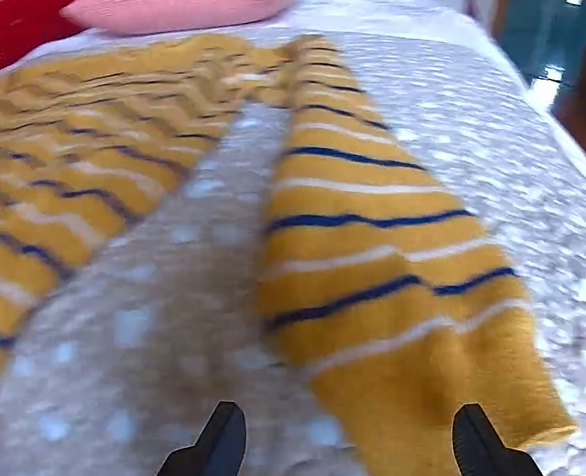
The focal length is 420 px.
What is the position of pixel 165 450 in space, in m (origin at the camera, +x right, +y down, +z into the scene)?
(-0.041, 0.063, 0.114)

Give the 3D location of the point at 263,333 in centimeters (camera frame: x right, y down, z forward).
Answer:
(-1.1, 3.4, 14.8)

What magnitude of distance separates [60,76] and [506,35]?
3.01m

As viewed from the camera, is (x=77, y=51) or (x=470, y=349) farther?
(x=77, y=51)

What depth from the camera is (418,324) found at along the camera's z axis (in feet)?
0.46

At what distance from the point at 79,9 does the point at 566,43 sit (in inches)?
124.05

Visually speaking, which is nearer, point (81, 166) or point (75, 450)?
point (75, 450)

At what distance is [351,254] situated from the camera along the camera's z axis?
0.530 ft

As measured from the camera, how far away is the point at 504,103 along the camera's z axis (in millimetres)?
352

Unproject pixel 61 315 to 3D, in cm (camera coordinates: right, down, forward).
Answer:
(-9.7, 2.8, 15.5)

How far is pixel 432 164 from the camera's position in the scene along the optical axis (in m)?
0.24

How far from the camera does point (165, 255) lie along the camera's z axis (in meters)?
0.18

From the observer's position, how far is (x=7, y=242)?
0.538ft

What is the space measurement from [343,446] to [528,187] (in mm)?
198

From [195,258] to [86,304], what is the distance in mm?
51

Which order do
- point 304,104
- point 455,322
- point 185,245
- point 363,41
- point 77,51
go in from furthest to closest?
point 77,51
point 363,41
point 304,104
point 185,245
point 455,322

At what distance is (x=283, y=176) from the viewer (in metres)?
0.19

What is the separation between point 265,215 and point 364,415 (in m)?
0.09

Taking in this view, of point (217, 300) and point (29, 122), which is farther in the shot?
point (29, 122)

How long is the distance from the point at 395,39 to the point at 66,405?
612 mm

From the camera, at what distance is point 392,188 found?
19.5 centimetres

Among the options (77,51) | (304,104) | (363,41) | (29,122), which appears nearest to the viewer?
(304,104)

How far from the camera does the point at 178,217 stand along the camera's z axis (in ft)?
0.65
